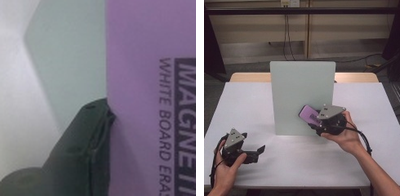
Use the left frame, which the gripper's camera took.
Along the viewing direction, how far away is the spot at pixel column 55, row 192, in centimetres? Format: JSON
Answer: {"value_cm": 6.7}
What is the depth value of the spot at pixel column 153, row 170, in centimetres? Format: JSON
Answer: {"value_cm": 8.6}
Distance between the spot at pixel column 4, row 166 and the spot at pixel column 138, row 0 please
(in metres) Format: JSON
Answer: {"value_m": 0.136}
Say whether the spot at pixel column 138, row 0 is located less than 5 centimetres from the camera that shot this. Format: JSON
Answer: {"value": false}
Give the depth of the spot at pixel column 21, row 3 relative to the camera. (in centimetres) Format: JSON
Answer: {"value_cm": 27.1}
